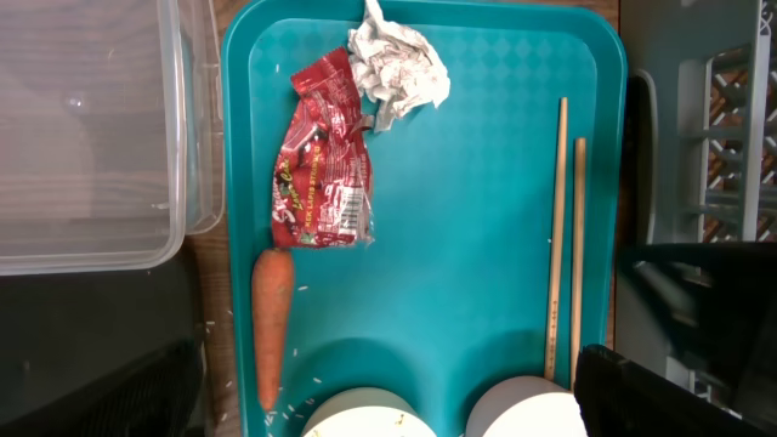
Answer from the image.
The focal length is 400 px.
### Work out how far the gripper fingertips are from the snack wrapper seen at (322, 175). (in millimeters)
Approx. 199 mm

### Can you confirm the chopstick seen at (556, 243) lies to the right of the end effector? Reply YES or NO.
YES

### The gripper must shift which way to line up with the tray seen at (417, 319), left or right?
Right

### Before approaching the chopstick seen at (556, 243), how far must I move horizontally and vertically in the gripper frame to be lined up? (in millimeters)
141 mm to the right, 91 mm down

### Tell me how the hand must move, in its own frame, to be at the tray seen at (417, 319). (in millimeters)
23 mm to the right, 145 mm down, 186 mm forward

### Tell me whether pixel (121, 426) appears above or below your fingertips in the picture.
Below

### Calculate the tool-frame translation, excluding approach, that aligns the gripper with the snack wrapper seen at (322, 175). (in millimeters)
47 mm to the left, 22 mm down

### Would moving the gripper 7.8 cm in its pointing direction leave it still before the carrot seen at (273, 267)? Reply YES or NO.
YES

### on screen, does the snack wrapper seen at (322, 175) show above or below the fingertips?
Above

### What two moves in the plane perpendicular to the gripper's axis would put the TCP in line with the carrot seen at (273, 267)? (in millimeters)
81 mm to the left, 80 mm down

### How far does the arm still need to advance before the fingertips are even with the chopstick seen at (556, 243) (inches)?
Approx. 8.6 in

